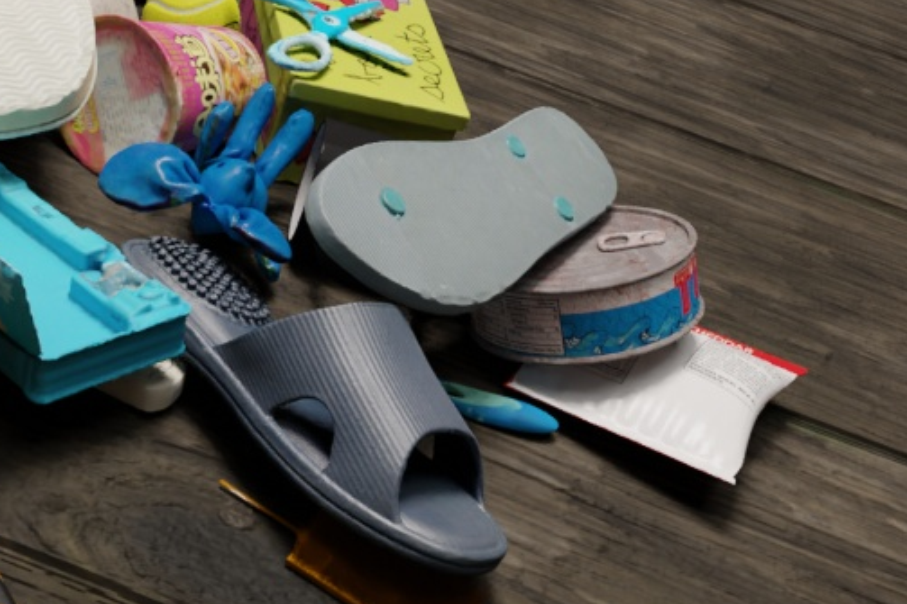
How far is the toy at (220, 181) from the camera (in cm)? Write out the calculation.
Edges: (106, 163), (291, 257)
Physical size ≈ 11.6 cm
Size in the image = √((291 - 106)² + (257 - 163)²) = 208 px
Focal length ≈ 1650 px
Depth = focal length × physical size / size in the image = 1650 × 11.6 / 208 = 92.0 cm
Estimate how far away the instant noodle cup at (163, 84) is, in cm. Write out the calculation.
Edges: (60, 132), (262, 58)
Physical size ≈ 13.1 cm
Size in the image = √((262 - 60)² + (132 - 58)²) = 215 px
Depth = focal length × physical size / size in the image = 1650 × 13.1 / 215 = 100.5 cm
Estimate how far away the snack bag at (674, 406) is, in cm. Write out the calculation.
Edges: (517, 368), (743, 465)
Physical size ≈ 13.7 cm
Size in the image = √((743 - 517)² + (465 - 368)²) = 246 px
Depth = focal length × physical size / size in the image = 1650 × 13.7 / 246 = 91.9 cm
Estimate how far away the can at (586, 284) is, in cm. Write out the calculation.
Edges: (502, 358), (686, 219)
Physical size ≈ 12.9 cm
Size in the image = √((686 - 502)² + (358 - 219)²) = 231 px
Depth = focal length × physical size / size in the image = 1650 × 12.9 / 231 = 92.1 cm
